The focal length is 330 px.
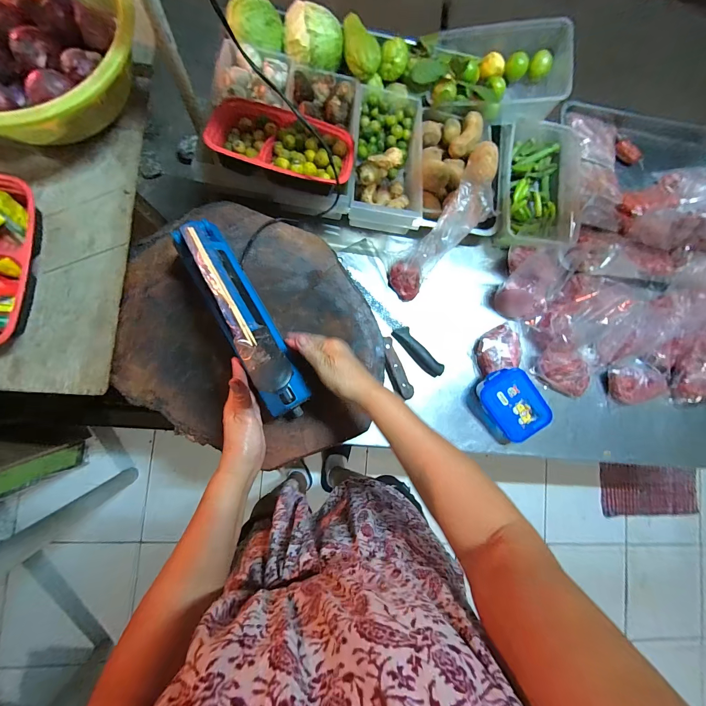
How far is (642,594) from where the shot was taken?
136.2cm

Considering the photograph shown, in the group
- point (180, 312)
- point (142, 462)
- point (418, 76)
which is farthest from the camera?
point (142, 462)

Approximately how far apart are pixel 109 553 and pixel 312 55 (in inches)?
64.95

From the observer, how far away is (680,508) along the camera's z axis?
141.6cm

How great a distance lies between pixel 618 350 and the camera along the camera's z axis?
0.678 meters

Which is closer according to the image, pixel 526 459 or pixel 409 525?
pixel 409 525

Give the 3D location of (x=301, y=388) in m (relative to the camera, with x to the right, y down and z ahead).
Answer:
(-0.074, 0.050, 0.466)

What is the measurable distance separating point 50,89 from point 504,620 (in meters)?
0.709

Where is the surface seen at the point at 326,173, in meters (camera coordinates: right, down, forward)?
(-0.042, -0.282, 0.511)

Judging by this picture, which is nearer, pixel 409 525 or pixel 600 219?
pixel 409 525

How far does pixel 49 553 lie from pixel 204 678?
1350 millimetres

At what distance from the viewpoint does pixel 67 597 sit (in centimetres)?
112.8

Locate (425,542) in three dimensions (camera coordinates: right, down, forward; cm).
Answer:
(11.0, 28.6, 49.3)

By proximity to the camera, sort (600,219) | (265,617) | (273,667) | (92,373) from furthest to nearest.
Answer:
(600,219) → (92,373) → (265,617) → (273,667)

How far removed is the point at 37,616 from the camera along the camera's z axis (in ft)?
3.514

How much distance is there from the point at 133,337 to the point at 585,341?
842 mm

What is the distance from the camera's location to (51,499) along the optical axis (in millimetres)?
1087

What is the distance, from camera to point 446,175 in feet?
1.992

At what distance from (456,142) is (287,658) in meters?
0.785

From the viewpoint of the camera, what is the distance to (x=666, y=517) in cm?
141.1

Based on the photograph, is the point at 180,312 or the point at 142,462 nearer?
the point at 180,312

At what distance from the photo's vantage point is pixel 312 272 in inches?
22.04

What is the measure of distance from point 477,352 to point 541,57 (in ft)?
1.939
